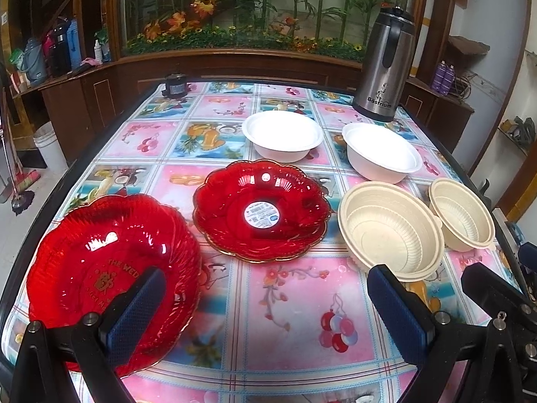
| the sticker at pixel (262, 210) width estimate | 4.6 centimetres. |
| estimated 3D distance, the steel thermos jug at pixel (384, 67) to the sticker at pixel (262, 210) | 45.4 centimetres. |
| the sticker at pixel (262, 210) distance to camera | 30.6 centimetres. |
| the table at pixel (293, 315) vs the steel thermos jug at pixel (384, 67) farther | The steel thermos jug. |
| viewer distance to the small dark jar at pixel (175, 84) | 53.3 centimetres. |
